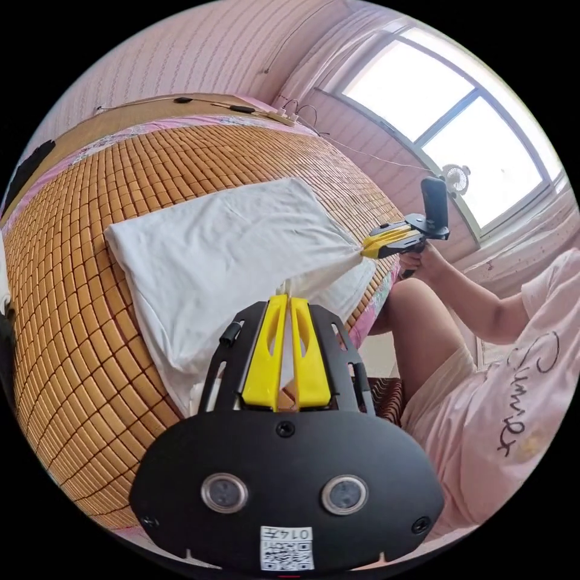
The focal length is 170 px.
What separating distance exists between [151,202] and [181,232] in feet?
0.370

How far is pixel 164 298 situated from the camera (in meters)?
0.194

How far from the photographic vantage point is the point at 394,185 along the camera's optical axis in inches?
49.62

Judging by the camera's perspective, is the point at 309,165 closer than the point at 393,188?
Yes

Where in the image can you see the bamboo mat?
[90, 314]

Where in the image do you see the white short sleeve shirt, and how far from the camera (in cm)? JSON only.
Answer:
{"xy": [229, 241], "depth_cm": 27.5}

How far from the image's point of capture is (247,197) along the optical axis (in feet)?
1.098

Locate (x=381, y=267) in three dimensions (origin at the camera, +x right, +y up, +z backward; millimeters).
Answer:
(269, 81, -471)

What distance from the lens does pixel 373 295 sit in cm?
40.3

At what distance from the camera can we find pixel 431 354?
1.076 ft

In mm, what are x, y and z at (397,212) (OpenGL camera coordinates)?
(636, 497, -850)

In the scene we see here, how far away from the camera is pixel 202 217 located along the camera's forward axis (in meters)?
0.270

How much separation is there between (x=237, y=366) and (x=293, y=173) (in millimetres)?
592

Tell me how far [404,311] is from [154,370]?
1.926ft

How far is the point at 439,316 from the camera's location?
13.97 inches

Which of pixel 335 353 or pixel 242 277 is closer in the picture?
pixel 335 353

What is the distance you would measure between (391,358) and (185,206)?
151.0 centimetres

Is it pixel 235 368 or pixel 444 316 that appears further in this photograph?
pixel 444 316

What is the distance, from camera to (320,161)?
640mm
